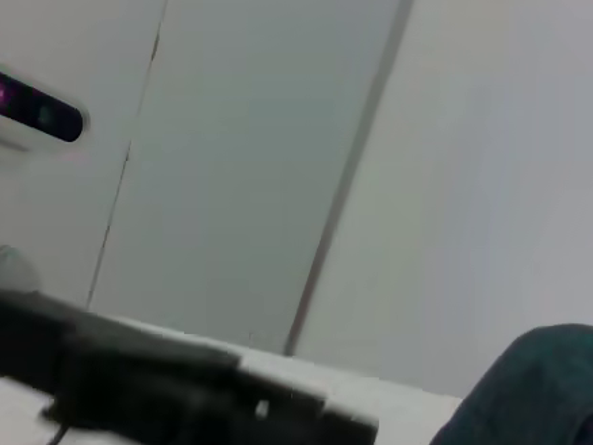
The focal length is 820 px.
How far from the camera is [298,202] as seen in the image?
3.718 ft

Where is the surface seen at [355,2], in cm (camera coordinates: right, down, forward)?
(7.6, -28.7, 107.4)

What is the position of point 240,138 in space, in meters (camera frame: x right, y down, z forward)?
(-0.075, -0.113, 1.095)

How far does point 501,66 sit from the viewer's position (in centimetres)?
80.0

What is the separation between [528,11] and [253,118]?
1.373ft

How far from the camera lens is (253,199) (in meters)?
1.121

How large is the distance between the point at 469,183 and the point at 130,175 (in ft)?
1.570

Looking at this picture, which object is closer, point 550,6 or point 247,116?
point 550,6

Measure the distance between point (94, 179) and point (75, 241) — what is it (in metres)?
0.091

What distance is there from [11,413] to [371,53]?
29.34 inches

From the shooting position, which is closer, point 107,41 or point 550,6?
point 550,6

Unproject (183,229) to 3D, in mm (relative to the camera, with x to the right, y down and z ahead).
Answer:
(-155, 9, 1115)

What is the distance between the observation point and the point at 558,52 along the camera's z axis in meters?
0.719

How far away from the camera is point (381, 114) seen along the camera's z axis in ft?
3.361

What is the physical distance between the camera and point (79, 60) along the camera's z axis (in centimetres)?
103.5

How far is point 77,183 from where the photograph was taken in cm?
107.8

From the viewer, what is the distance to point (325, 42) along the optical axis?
108.2 centimetres

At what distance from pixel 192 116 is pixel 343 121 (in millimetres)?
203

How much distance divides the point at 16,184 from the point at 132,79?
20.8 centimetres

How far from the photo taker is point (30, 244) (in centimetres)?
109.2

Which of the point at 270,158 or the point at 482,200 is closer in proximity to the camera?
the point at 482,200
